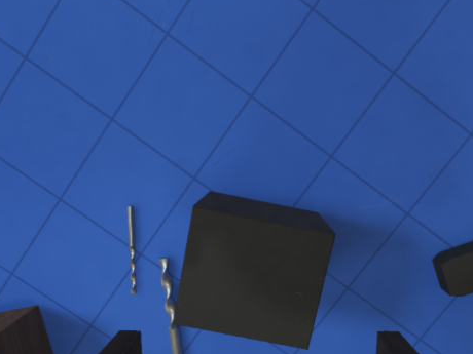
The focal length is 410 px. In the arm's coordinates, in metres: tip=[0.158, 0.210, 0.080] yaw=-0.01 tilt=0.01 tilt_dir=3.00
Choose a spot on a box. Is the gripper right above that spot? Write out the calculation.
Box: at (253, 270)
Spot straight below the gripper: (260, 276)
Gap right in the picture ≈ -0.003 m
Gap up in the picture ≈ 0.003 m
Picture right, in the arm's axes = (cos(yaw), sin(yaw)) = (cos(-0.01), sin(-0.01)) = (1.000, -0.010)
Picture up, in the arm's axes = (-sin(yaw), cos(yaw)) = (0.010, 1.000)
Move = gap right × picture right + gap up × picture up = -0.003 × (1.000, -0.010) + 0.003 × (0.010, 1.000) = (-0.003, 0.003) m
Goal = tip + move = (0.158, 0.210) + (-0.003, 0.003) = (0.155, 0.213) m
Length of the move = √((-0.003)² + 0.003²) = 0.004 m
Lined up (within 0.02 m)? 0.004 < 0.02, so yes
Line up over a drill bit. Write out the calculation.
Drill bit: at (172, 328)
Spot straight below the gripper: (260, 276)
Gap right in the picture ≈ -0.055 m
Gap up in the picture ≈ -0.054 m
Picture right, in the arm's axes = (cos(yaw), sin(yaw)) = (cos(-0.01), sin(-0.01)) = (1.000, -0.010)
Picture up, in the arm's axes = (-sin(yaw), cos(yaw)) = (0.010, 1.000)
Move = gap right × picture right + gap up × picture up = -0.055 × (1.000, -0.010) + (-0.054) × (0.010, 1.000) = (-0.056, -0.053) m
Goal = tip + move = (0.158, 0.210) + (-0.056, -0.053) = (0.102, 0.157) m
Length of the move = √((-0.056)² + (-0.053)²) = 0.077 m
Lined up before moving (within 0.02 m)? 0.077 ≥ 0.02, so no
